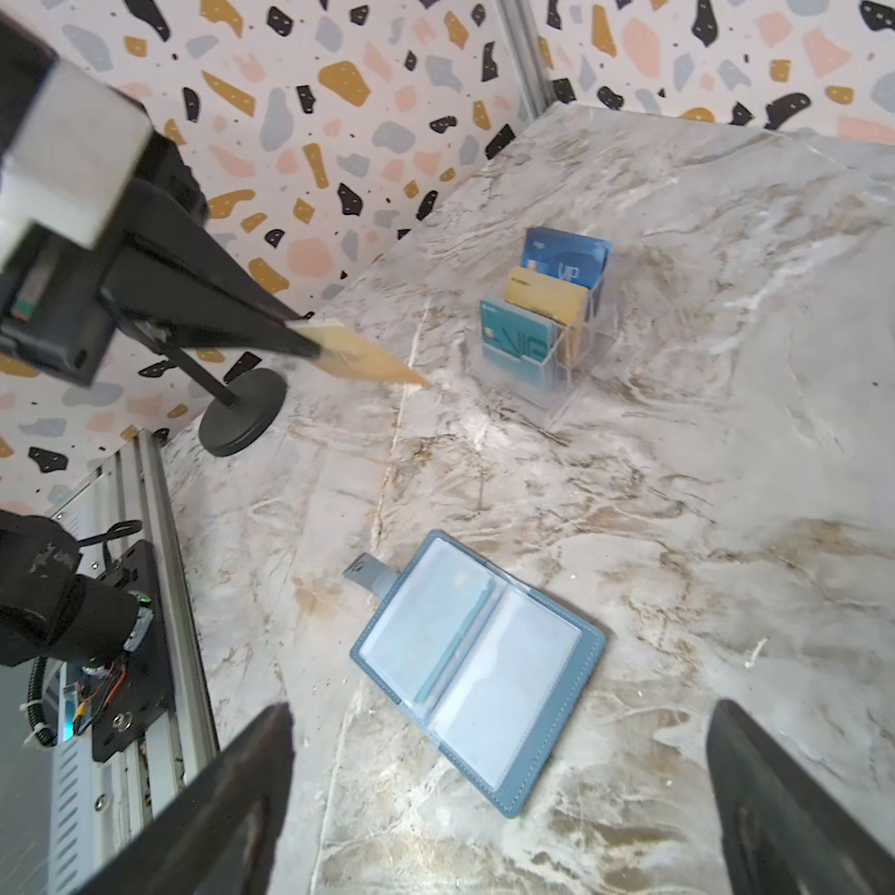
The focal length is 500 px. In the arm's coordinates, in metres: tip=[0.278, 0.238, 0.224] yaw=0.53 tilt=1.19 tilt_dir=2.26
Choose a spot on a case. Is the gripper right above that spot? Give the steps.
Case: at (478, 654)
Where the gripper would land: (657, 834)
Gap right in the picture ≈ -0.093 m
Gap up in the picture ≈ 0.086 m
Picture right, in the arm's axes = (cos(yaw), sin(yaw)) = (cos(0.53), sin(0.53)) = (0.863, 0.506)
Picture up, in the arm's axes = (-sin(yaw), cos(yaw)) = (-0.506, 0.863)
Move = gap right × picture right + gap up × picture up = -0.093 × (0.863, 0.506) + 0.086 × (-0.506, 0.863) = (-0.124, 0.027) m
New position = tip + move = (0.278, 0.238) + (-0.124, 0.027) = (0.154, 0.265) m
Length of the move = √((-0.124)² + 0.027²) = 0.127 m
Lined up (within 0.02 m)? 0.127 ≥ 0.02, so no
